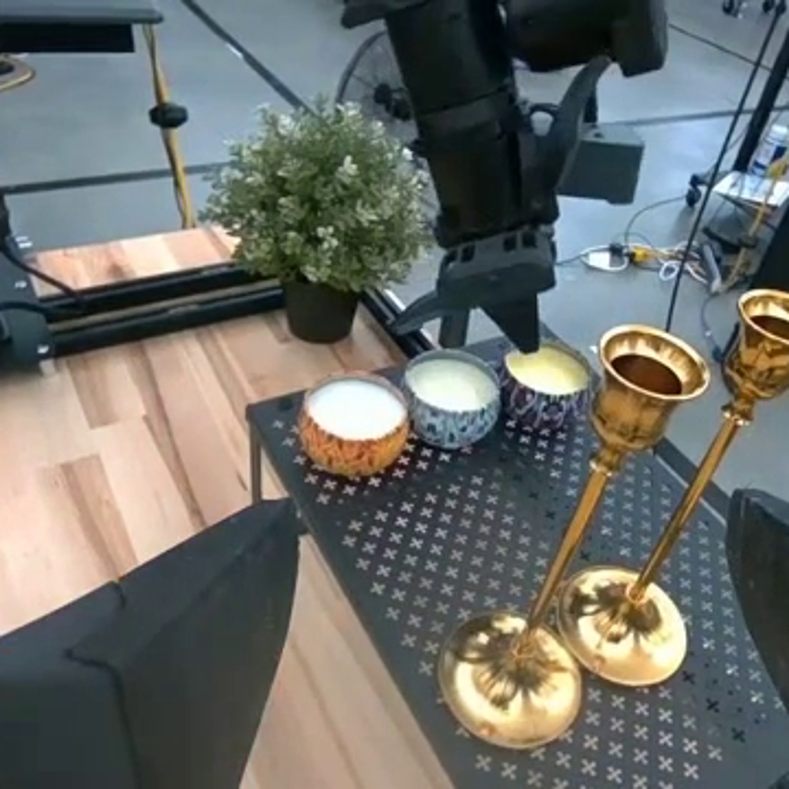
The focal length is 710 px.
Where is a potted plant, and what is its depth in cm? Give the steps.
Pixel: (318, 185)
Edges: (246, 141), (391, 281)
Apparent size = √((391 - 246)² + (281 - 141)²) = 202 px
Actual size ≈ 16.7 cm
Depth = focal length × actual size / apparent size = 710 × 16.7 / 202 = 58.7 cm
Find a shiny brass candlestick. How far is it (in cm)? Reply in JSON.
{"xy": [621, 623], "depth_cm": 34.9}
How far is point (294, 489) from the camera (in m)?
0.399
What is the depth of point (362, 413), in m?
0.399
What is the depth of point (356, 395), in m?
0.409
